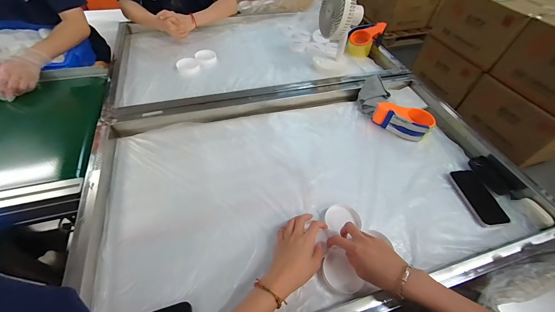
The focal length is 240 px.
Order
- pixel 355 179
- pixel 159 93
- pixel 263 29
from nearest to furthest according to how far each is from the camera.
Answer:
pixel 355 179, pixel 159 93, pixel 263 29

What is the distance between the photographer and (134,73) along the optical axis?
84.6cm

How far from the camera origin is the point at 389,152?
0.666 metres

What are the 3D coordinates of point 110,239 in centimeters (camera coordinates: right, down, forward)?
(-32.8, 16.3, 48.1)

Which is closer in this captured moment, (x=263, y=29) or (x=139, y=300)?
(x=139, y=300)

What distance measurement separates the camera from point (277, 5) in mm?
1229

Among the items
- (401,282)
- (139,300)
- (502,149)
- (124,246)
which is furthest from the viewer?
(502,149)

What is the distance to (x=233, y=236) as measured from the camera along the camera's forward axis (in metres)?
0.507

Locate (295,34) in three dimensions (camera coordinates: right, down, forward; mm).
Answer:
(78, -536, 1082)

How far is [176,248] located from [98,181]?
230mm

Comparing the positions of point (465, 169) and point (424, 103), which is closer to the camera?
point (465, 169)

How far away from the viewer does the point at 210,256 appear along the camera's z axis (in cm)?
48.1

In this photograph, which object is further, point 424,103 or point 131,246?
point 424,103

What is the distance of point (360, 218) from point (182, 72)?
2.470 feet

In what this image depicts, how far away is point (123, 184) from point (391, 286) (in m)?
0.581

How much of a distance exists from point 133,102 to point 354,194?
689mm

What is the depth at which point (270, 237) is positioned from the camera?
505mm

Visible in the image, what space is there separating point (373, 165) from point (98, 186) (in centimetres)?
64.1

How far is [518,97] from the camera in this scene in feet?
4.865

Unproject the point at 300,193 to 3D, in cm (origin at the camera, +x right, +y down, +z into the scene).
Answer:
(5.4, 8.8, 57.9)

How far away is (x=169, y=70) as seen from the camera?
87.2 centimetres

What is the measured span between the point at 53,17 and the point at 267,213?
99.3cm

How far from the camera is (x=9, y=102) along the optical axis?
671mm
